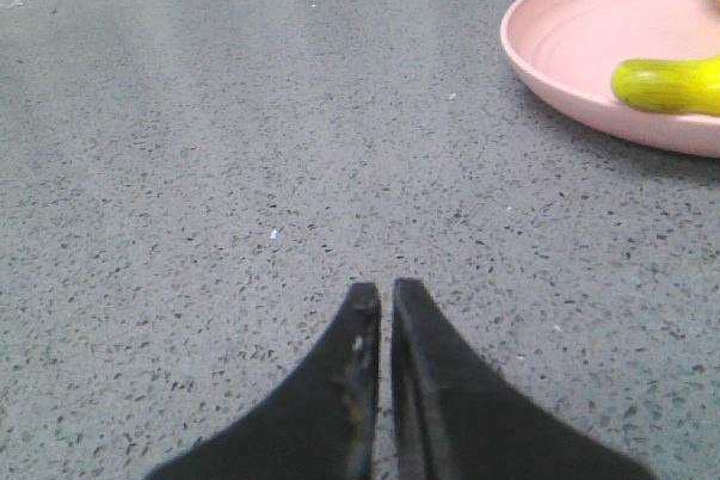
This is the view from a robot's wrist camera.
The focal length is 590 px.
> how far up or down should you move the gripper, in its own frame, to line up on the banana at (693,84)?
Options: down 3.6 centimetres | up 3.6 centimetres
up 3.6 centimetres
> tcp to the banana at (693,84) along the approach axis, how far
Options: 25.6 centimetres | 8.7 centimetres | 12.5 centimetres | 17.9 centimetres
8.7 centimetres
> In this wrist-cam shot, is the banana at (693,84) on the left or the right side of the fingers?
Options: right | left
right
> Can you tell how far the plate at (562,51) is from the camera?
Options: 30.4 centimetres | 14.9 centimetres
30.4 centimetres
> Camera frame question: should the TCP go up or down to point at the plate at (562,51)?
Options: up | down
up
